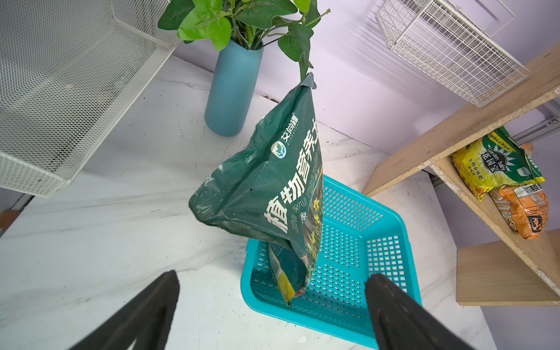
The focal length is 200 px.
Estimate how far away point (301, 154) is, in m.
0.233
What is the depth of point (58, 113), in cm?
25.2
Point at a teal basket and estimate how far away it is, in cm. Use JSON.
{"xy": [387, 229], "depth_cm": 46.6}
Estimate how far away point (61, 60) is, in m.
0.284
